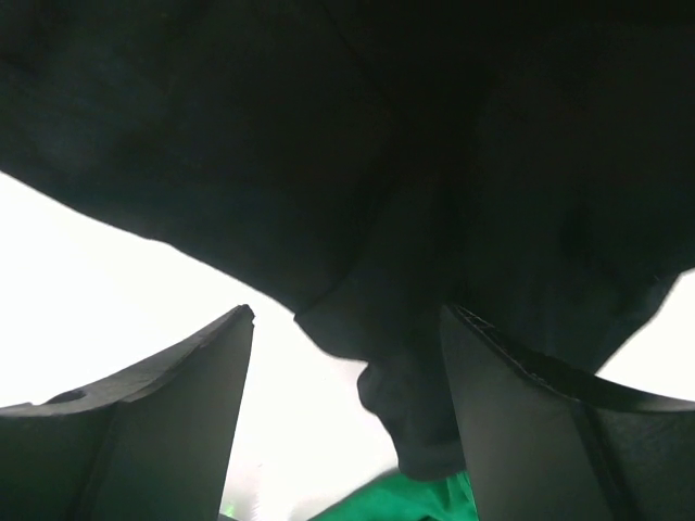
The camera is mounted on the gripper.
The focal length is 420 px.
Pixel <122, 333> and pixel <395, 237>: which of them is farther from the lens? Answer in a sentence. Pixel <122, 333> is more distant.
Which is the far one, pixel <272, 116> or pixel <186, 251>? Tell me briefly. Pixel <186, 251>, I'd say.
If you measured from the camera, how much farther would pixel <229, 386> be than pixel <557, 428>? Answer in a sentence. Depth difference is 5.3cm.
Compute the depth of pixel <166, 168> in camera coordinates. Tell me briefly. Maybe 14.1cm.
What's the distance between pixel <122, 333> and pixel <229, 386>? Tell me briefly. 11.7cm
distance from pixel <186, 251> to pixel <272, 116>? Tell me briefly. Approximately 6.3cm.
